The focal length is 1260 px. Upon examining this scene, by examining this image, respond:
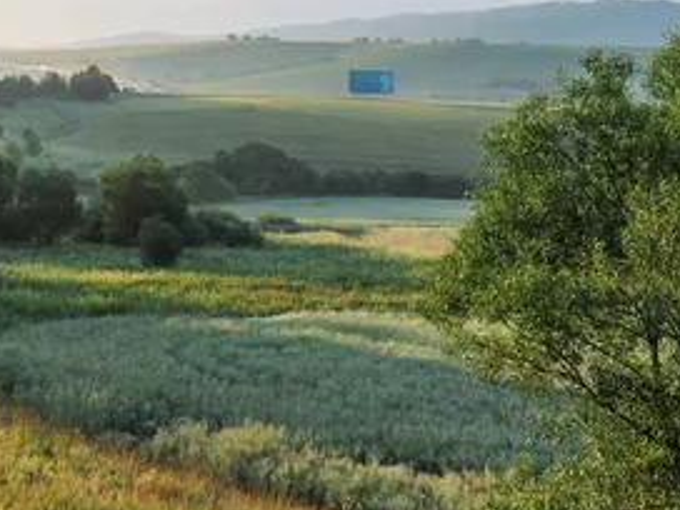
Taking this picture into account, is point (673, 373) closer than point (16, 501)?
Yes

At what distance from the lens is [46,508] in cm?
2436

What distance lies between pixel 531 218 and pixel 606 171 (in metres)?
1.56

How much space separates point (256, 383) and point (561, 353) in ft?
73.6

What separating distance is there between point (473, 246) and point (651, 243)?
4.21 m

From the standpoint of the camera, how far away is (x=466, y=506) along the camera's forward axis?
28774 mm

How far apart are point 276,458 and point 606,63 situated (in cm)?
1438

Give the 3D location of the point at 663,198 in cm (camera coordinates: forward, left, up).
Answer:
(1967, -487, 87)

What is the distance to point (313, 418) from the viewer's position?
3695 cm

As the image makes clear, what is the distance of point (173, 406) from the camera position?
1524 inches

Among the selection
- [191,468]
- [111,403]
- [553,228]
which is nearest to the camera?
[553,228]

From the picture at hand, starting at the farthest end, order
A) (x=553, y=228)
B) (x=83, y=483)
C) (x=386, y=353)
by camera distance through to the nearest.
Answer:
(x=386, y=353)
(x=83, y=483)
(x=553, y=228)

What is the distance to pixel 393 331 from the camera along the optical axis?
5553 cm

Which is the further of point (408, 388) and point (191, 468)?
point (408, 388)

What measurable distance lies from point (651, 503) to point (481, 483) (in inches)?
462

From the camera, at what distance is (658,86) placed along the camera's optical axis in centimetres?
2288

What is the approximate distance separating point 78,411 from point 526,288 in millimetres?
20392

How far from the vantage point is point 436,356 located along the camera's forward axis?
49.2 metres

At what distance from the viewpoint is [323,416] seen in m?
37.3

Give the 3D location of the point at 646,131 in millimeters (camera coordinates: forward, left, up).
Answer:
(22311, -5257, 2157)

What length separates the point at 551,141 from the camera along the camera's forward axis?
76.4 ft

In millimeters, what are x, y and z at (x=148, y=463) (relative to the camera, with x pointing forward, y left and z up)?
(31499, 4770, -5190)

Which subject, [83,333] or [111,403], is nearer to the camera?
[111,403]
